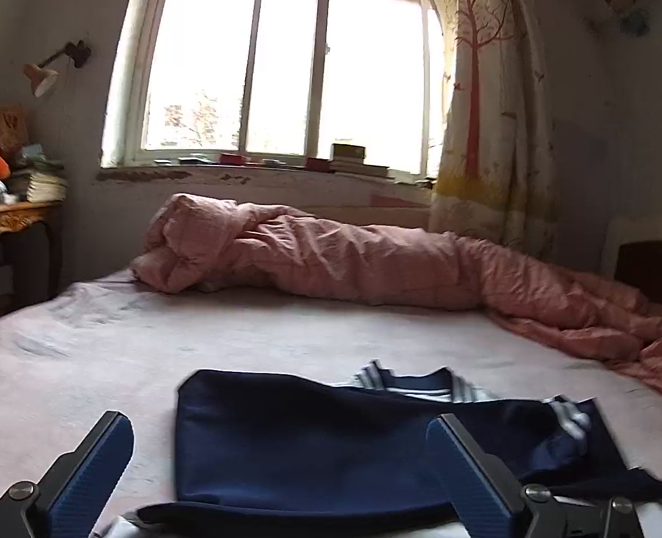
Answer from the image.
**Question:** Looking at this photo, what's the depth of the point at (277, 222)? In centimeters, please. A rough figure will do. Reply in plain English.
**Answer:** The point at (277, 222) lies at roughly 93 centimeters from the camera.

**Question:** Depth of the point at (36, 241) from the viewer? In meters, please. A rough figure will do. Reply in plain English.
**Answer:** The camera is separated from the point at (36, 241) by 1.01 meters.

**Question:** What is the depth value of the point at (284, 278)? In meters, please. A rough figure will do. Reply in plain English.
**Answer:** The estimated depth of the point at (284, 278) from the camera is 0.86 meters.

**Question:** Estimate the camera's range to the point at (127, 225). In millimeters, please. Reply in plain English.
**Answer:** From the lens, the point at (127, 225) is about 1133 millimeters away.

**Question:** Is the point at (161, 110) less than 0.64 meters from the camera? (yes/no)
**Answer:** no

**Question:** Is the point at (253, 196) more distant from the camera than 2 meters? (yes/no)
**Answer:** no

